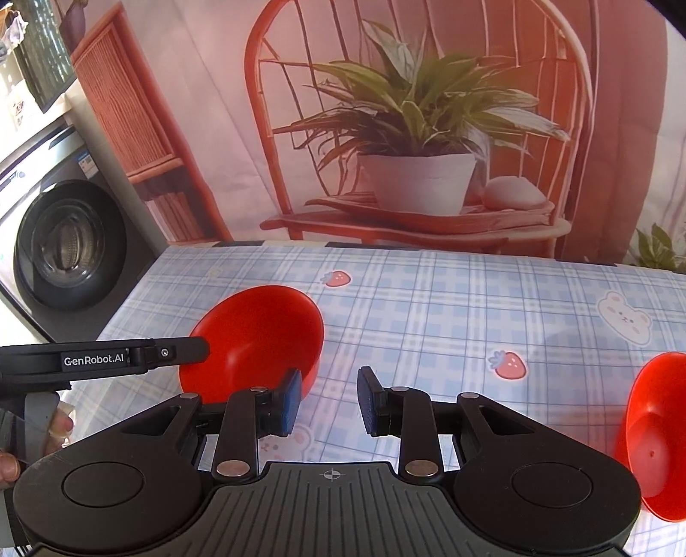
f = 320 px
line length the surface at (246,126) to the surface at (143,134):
20 centimeters
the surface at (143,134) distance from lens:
41 centimeters
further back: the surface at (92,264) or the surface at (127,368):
the surface at (92,264)
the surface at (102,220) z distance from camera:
99 centimeters
